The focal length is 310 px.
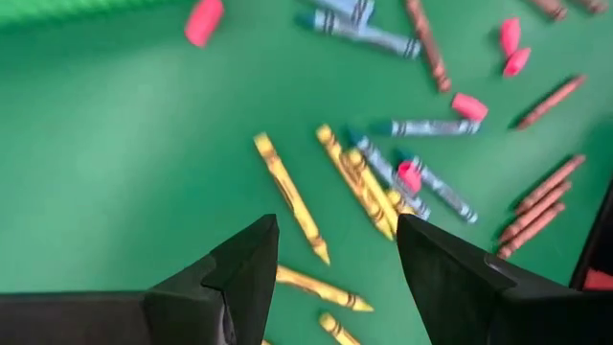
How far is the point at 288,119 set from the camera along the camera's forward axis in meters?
0.193

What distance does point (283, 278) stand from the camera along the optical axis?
0.192 metres

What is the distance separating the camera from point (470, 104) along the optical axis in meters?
0.241

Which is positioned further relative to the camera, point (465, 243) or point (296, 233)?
point (296, 233)

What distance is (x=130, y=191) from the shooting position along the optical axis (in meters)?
0.157

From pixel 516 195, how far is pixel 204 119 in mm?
279

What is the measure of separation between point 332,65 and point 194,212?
12.6 centimetres

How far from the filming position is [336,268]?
0.685ft

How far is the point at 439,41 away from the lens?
0.786ft

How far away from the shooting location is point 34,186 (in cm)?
14.0

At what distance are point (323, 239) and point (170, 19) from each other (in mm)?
155

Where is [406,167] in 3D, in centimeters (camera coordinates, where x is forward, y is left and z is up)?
(22.4, -7.0, 0.6)

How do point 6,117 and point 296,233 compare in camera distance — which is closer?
point 6,117

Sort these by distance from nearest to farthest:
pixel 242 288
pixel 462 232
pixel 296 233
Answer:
1. pixel 242 288
2. pixel 296 233
3. pixel 462 232

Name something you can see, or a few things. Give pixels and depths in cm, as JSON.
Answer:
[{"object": "yellow crayons", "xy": [289, 195], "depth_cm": 19.0}]

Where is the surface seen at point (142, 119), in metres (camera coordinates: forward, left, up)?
(0.159, 0.086, 0.029)

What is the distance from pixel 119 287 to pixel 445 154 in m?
0.236

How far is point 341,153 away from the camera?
0.204 metres
